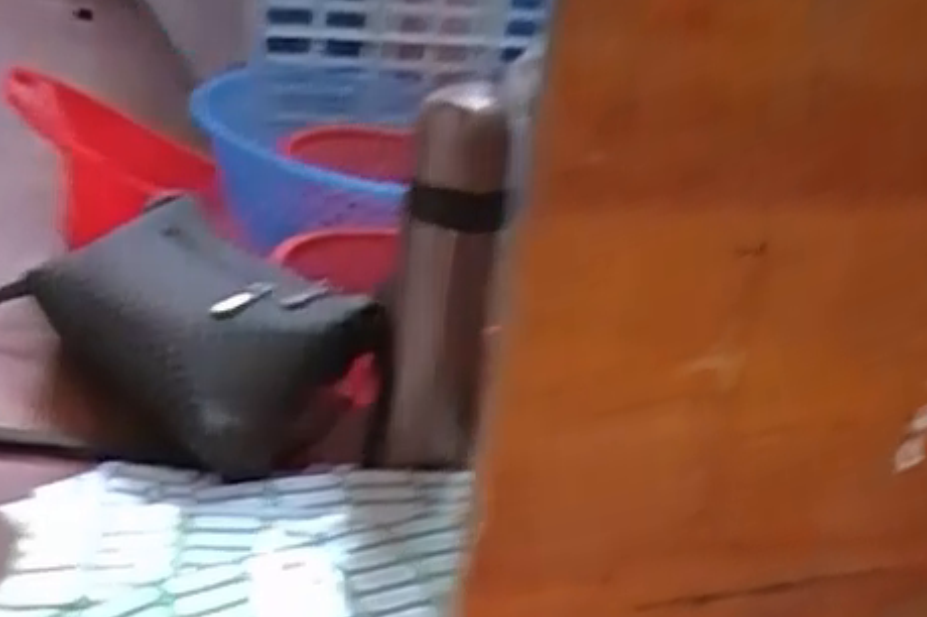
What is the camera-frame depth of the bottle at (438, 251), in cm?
75.7
